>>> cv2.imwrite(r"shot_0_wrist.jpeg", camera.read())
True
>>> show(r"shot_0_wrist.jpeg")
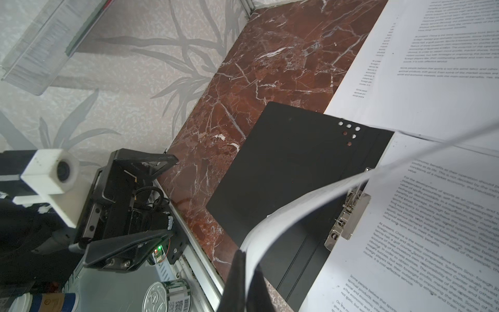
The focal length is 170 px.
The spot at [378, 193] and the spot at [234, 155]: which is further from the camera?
The spot at [234, 155].
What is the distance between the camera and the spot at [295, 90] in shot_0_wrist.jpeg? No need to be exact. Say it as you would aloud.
Forty-three centimetres.
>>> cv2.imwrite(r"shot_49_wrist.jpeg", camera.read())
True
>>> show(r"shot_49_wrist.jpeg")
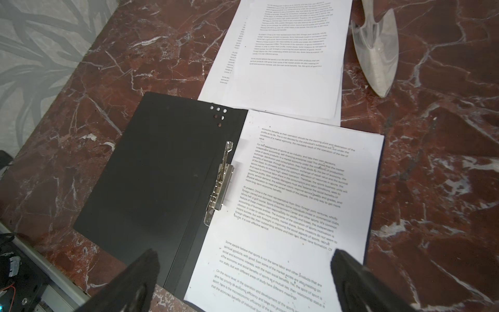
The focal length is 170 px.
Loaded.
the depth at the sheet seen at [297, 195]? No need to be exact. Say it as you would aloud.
Twenty-six centimetres.
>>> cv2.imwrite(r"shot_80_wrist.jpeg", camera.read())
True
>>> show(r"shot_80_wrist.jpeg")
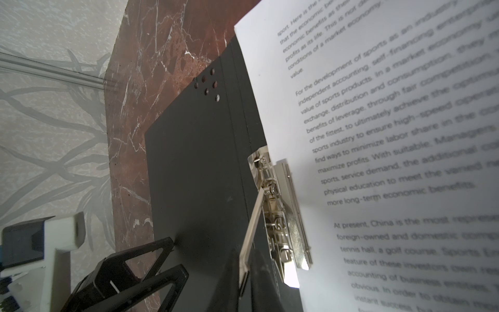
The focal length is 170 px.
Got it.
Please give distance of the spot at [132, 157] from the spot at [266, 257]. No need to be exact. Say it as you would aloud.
Thirty-seven centimetres.
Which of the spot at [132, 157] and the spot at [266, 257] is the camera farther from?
The spot at [132, 157].
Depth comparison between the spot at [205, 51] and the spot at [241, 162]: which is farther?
The spot at [205, 51].
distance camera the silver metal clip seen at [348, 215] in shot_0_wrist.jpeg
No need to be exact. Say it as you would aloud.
Twenty-seven centimetres.
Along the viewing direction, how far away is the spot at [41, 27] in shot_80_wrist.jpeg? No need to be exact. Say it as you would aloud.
Forty-six centimetres.
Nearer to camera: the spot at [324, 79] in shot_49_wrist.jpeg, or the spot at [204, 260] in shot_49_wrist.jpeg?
The spot at [204, 260] in shot_49_wrist.jpeg.
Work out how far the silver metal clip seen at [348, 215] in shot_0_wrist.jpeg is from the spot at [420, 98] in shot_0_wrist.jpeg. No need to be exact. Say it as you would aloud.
Twenty-one centimetres.
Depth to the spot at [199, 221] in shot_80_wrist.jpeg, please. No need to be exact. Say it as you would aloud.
Twenty-one centimetres.
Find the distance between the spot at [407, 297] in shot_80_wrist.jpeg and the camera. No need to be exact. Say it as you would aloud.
Nine centimetres.
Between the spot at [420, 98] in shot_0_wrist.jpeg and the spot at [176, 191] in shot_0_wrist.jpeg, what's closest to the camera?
The spot at [420, 98] in shot_0_wrist.jpeg.
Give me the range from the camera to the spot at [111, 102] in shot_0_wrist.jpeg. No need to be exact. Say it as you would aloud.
Fifty-seven centimetres.
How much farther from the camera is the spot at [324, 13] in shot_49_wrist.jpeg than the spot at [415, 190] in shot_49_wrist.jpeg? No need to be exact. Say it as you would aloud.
Thirteen centimetres.
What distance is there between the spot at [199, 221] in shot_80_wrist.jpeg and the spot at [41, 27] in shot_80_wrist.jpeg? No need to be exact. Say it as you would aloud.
Sixty-six centimetres.
